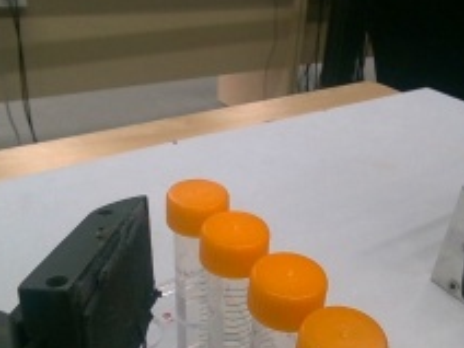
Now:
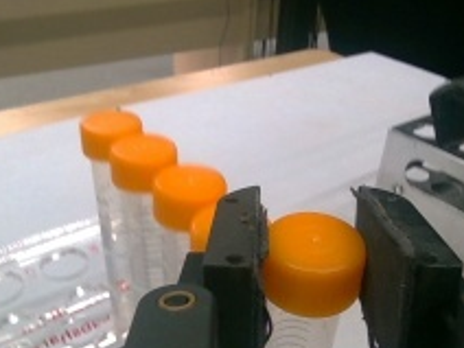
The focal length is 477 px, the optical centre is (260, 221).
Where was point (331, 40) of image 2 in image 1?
[379, 67]
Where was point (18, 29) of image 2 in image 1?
[73, 50]
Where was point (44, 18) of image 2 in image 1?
[99, 40]
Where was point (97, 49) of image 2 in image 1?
[146, 70]
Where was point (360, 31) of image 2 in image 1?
[411, 63]
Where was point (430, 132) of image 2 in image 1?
out of view
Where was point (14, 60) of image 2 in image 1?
[67, 78]
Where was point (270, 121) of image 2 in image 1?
[327, 160]
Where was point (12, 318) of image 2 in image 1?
out of view
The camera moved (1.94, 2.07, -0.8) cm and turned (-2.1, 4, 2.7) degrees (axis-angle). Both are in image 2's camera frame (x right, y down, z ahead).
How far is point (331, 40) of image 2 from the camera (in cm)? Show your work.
In image 1: (379, 67)
Lens distortion: small
With the camera's turn undone = (379, 67) rotated by (2.1, -4, -2.7) degrees = (338, 45)
Shift in x = 338 - 331 = 7 px, too small to triangulate
Depth ≈ 157.9 cm
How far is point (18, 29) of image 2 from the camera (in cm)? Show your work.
In image 1: (73, 50)
Lens distortion: small
With the camera's turn undone = (73, 50) rotated by (2.1, -4, -2.7) degrees = (22, 34)
Shift in y = 34 - 29 = 5 px, too small to triangulate
Depth ≈ 142.2 cm
